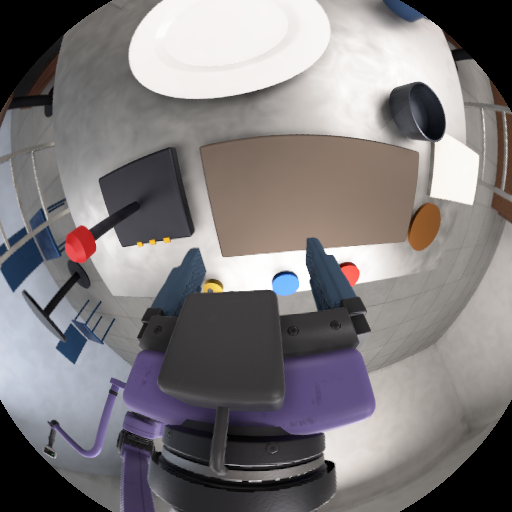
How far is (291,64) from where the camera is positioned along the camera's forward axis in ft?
0.409

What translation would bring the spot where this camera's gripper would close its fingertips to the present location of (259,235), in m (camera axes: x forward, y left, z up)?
(0.110, -0.008, 0.031)

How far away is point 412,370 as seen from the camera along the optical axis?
8.211 feet

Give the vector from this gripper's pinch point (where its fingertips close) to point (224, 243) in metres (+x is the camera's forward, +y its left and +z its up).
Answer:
(0.119, 0.047, 0.020)

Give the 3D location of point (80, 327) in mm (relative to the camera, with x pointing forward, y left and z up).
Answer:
(1294, 2193, -893)

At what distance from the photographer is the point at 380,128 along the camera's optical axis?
0.565 feet

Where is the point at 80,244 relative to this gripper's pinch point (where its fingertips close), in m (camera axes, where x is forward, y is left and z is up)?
(-0.047, 0.168, 0.011)

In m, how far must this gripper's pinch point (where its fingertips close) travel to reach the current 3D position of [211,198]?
0.129

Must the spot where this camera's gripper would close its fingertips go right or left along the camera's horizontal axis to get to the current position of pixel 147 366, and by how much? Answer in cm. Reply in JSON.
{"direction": "left", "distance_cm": 4.1}

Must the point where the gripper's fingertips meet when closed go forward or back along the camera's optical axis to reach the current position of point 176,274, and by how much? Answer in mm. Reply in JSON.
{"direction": "back", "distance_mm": 38}

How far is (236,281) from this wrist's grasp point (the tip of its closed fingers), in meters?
0.184

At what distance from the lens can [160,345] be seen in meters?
0.062

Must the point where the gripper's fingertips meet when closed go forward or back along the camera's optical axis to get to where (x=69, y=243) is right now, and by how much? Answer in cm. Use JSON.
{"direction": "back", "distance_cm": 5.5}

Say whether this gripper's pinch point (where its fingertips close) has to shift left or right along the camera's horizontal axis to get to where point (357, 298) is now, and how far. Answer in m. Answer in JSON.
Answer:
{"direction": "right", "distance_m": 0.057}

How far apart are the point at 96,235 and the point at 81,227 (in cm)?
2.4

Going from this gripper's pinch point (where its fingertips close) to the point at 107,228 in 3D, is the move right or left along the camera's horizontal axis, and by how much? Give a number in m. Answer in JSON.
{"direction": "left", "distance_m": 0.176}

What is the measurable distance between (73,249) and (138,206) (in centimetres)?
13.2

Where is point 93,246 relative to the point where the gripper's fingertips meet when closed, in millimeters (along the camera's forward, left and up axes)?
(-29, 167, 10)

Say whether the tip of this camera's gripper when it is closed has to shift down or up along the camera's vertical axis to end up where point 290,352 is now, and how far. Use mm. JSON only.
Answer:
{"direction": "down", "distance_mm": 35}
